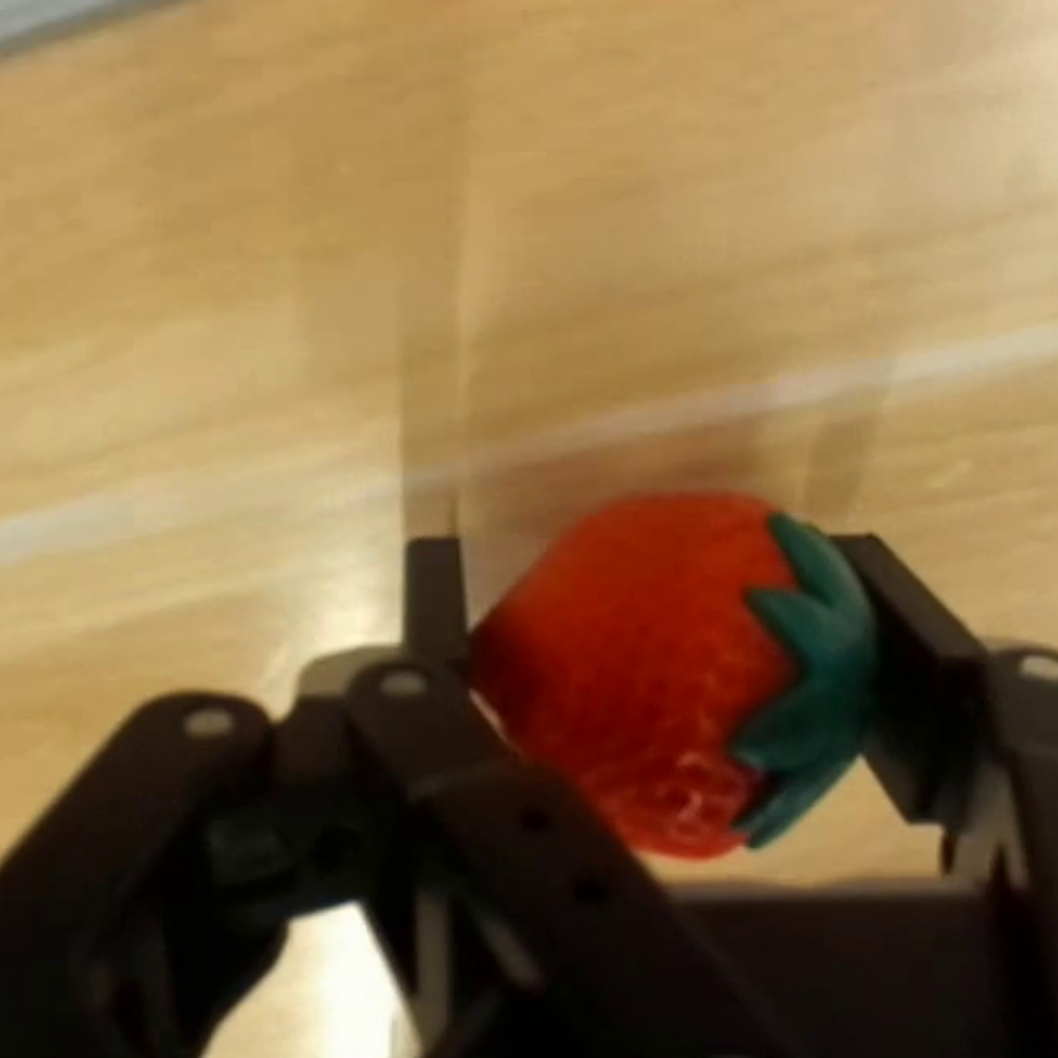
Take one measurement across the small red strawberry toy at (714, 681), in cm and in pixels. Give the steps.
Physical size: about 4.4 cm
Edge pixels: (562, 537), (828, 789)
Apparent size = sqrt((828 - 562)^2 + (789 - 537)^2) = 366 px
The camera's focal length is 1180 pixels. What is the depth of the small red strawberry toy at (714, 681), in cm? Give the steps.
Distance from the camera = focal length * physical size / apparent size = 1180 * 4.4 / 366 = 14.2 cm
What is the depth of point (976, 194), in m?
0.140
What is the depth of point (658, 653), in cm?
13.6
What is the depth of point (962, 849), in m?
0.111
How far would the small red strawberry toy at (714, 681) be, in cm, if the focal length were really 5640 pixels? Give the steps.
Distance from the camera = focal length * physical size / apparent size = 5640 * 4.4 / 366 = 67.8 cm
